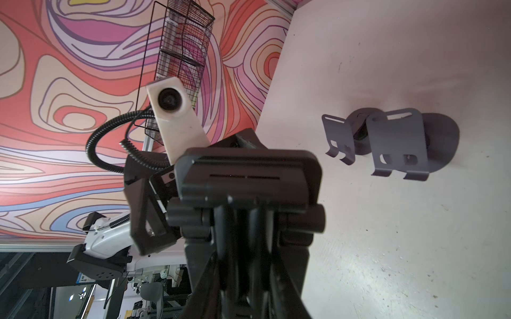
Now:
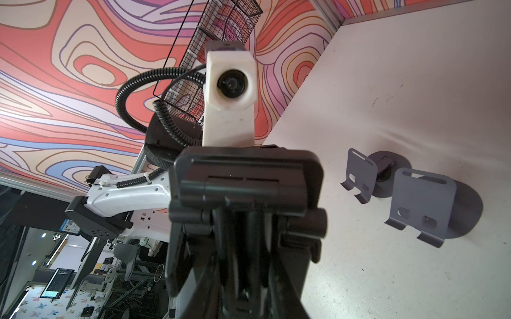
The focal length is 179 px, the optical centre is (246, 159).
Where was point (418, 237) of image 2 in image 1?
[405, 177]
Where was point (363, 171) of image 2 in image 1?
[340, 133]
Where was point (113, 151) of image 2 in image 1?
[110, 190]
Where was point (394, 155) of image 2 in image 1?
[367, 110]
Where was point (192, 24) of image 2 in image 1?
[155, 50]
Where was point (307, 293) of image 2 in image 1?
[322, 271]
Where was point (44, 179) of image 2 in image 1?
[50, 236]
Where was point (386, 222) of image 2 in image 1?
[373, 173]
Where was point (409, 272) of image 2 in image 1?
[409, 216]
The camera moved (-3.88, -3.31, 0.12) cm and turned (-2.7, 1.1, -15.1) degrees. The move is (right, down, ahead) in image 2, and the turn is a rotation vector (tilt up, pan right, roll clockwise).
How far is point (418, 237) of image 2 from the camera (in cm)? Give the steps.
Same point in image 1: (405, 177)
Lens distortion: small
Without the rotation = (405, 177) rotated by (2.7, -1.1, 15.1) degrees = (389, 208)
Shift in x = 389 - 418 = -29 px
Pixels from centre = 389 - 246 = 143 px
Depth = (focal length * move right - pixels from centre * move ahead) / shift = (179 * (-3.88) - 143 * 0.12) / (-29) = (-694.52 - 17.16) / (-29) = -711.68 / (-29) = 24.5 cm
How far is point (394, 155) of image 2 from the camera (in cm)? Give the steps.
Same point in image 1: (367, 110)
Lens distortion: small
Without the rotation = (367, 110) rotated by (2.7, -1.1, 15.1) degrees = (373, 135)
Shift in x = 373 - 394 = -21 px
Pixels from centre = 373 - 246 = 127 px
Depth = (focal length * move right - pixels from centre * move ahead) / shift = (179 * (-3.88) - 127 * 0.12) / (-21) = (-694.52 - 15.24) / (-21) = -709.76 / (-21) = 33.8 cm
